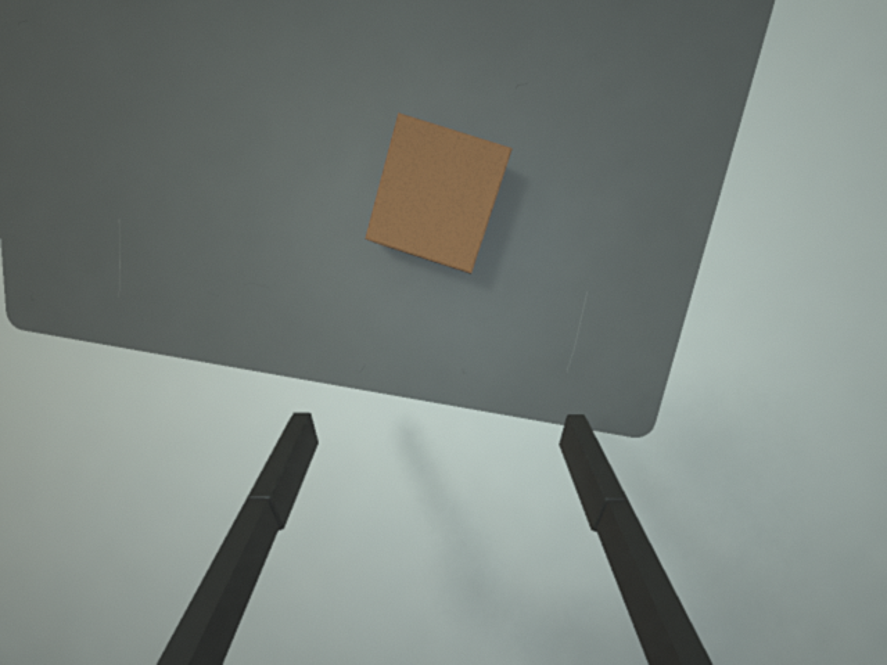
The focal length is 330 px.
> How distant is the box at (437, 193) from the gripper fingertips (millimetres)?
From the end effector fingertips to the box at (437, 193) it is 110 mm.
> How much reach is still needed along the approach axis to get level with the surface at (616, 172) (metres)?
Ignoring sideways offset, the surface at (616, 172) is ahead of the fingertips along the approach axis by 0.10 m.
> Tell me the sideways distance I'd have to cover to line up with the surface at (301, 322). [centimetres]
I need to move sideways to line up with the surface at (301, 322), and the move is 9 cm to the left.
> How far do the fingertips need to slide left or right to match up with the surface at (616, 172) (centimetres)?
The lateral offset of the surface at (616, 172) from the gripper fingertips is 10 cm to the right.
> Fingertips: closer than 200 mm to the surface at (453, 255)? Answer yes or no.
Yes
